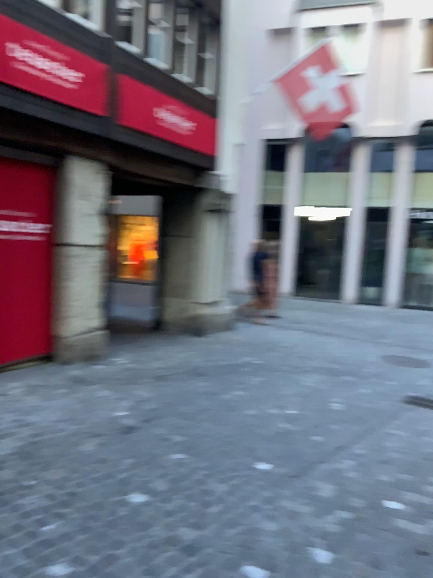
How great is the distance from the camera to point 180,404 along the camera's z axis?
14.3ft

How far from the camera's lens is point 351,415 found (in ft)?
14.8

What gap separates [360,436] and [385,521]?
140cm

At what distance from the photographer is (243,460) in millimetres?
3281

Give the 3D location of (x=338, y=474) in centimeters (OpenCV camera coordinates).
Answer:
(81, 126, 320)

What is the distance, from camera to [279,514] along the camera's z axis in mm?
2611

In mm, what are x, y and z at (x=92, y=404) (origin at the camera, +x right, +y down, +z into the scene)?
(-1046, 1031, 4113)

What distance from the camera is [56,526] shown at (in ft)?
7.58

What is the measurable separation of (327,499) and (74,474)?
4.88 feet

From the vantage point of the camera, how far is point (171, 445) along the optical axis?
341cm

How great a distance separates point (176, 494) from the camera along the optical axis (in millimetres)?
2715

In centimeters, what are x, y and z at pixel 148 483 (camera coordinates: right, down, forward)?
(-39, 116, 281)

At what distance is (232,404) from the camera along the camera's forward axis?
4.52 metres

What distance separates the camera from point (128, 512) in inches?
97.8
